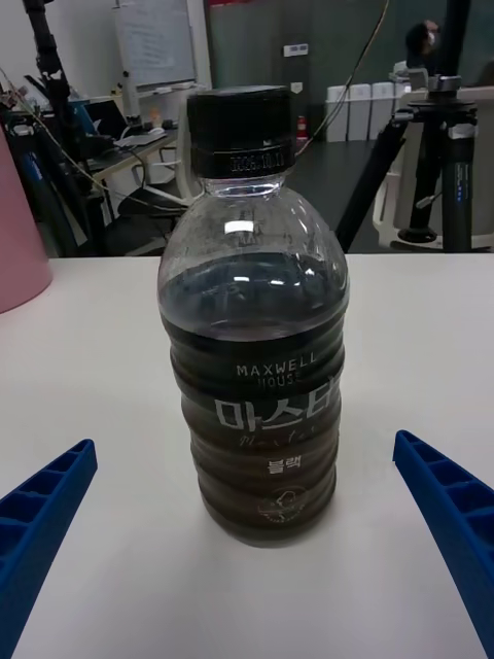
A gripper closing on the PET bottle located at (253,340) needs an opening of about 0.061 m.
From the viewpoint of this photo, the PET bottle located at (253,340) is 0.121 m away.
